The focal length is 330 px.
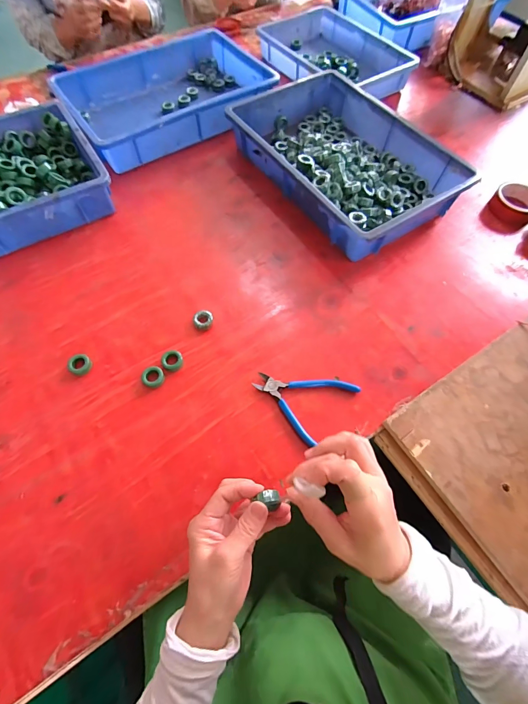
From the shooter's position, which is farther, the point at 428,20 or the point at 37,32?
the point at 37,32

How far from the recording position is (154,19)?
1044 mm

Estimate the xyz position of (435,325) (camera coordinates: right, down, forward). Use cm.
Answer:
(28.3, -4.4, 54.0)

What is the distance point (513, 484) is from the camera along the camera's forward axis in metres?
0.42

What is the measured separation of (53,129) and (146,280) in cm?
40.5

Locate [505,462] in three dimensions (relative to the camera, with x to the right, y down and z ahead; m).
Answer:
(0.321, 0.146, 0.434)

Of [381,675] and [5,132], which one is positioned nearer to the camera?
[381,675]

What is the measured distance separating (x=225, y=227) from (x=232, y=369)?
11.89 inches

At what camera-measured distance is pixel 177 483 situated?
1.394 feet

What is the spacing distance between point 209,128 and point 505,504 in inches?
33.85

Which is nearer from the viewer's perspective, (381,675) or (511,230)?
(381,675)

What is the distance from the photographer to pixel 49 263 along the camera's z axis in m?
0.59

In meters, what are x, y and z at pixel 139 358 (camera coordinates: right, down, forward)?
(-0.191, 0.010, 0.503)

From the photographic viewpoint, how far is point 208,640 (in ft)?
0.95

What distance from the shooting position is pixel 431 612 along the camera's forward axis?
28.3 cm

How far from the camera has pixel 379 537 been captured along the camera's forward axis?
0.872 ft

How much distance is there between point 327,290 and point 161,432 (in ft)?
1.16

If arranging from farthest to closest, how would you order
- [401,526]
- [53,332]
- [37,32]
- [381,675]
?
[37,32]
[53,332]
[381,675]
[401,526]

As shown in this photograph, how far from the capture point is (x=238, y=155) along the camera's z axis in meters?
0.72

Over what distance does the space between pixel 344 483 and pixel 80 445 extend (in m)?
0.36

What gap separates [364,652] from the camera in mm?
411

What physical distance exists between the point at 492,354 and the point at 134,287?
0.59 m

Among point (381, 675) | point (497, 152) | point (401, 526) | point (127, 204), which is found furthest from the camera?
point (497, 152)
